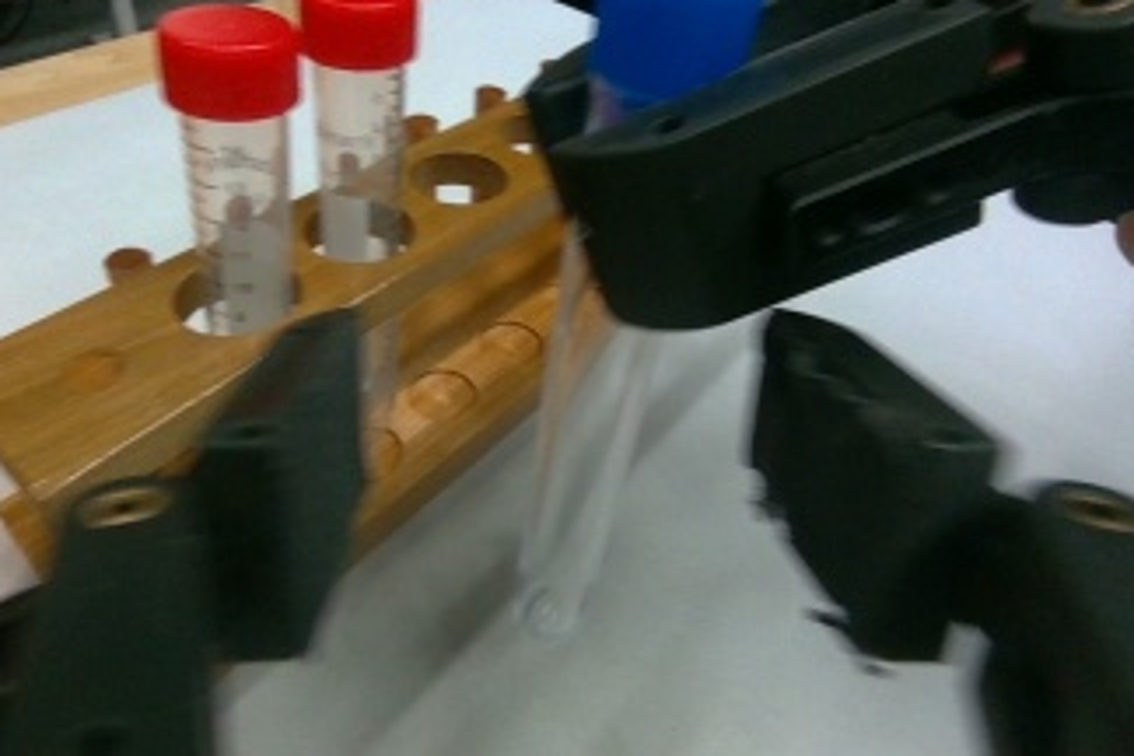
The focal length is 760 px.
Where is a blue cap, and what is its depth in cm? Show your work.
Pixel: (677, 8)
Endpoints: (601, 27), (751, 39)
Size in the image = √((751 - 601)² + (39 - 27)²) = 150 px
Actual size ≈ 1.5 cm
Depth = focal length × actual size / size in the image = 760 × 1.5 / 150 = 7.6 cm
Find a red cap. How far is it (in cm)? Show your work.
Pixel: (229, 43)
Endpoints: (162, 63), (295, 63)
Size in the image = 295 - 162 = 133 px
Actual size ≈ 1.9 cm
Depth = focal length × actual size / size in the image = 760 × 1.9 / 133 = 10.9 cm
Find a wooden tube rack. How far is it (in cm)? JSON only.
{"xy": [85, 397], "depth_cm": 11.8}
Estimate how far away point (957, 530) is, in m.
0.07
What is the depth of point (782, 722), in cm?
17.6
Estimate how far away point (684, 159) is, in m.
0.07
